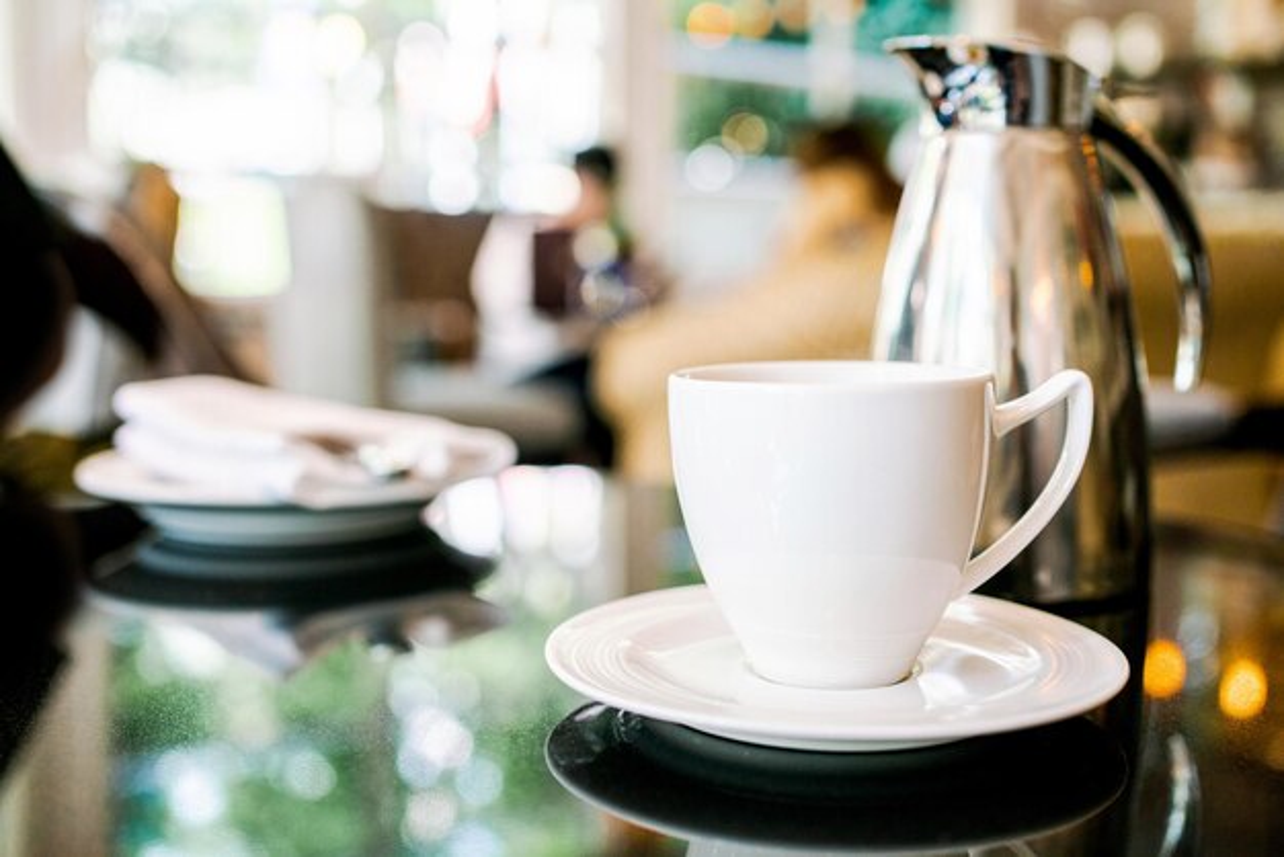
Input: the white coffee cup how wide
A) 6.3 cm B) 12.5 cm C) 8.9 cm
Output: C) 8.9 cm
Input: Let's figure out how wide the stainless steel thermos carafe is.
A) 11.8 cm B) 7.6 cm
Output: A) 11.8 cm
Input: wondering how long the stainless steel thermos carafe is
A) 20.1 cm B) 36.6 cm
Output: A) 20.1 cm
Input: How long would the white saucer @ (905, 714) be if I held it up to a ruler?
A) 15.8 cm B) 7.7 cm
Output: A) 15.8 cm
Input: Can you tell how far the carafe lid is from the camera?
A) 130.7 cm B) 76.8 cm
Output: B) 76.8 cm
